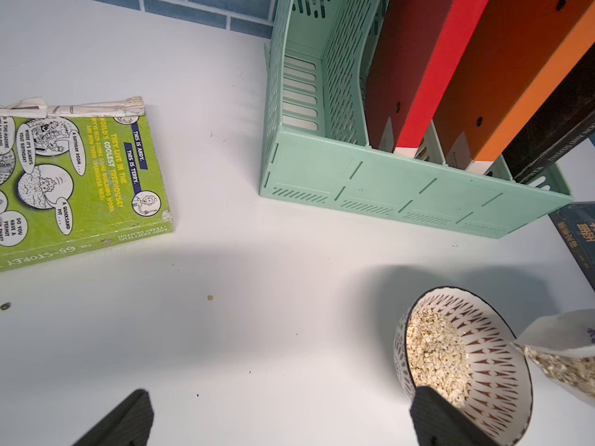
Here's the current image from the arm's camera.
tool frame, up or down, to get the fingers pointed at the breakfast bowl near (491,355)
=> Shift down.
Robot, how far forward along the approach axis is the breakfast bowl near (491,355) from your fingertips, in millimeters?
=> 103 mm.
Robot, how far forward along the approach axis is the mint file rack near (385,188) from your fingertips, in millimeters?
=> 204 mm.
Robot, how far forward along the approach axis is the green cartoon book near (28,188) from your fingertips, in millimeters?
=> 141 mm.
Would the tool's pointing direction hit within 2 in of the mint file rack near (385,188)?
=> No
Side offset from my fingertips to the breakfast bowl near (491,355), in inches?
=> Just about 7.1 in right.
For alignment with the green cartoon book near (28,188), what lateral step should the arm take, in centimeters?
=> Something like 19.5 cm left.
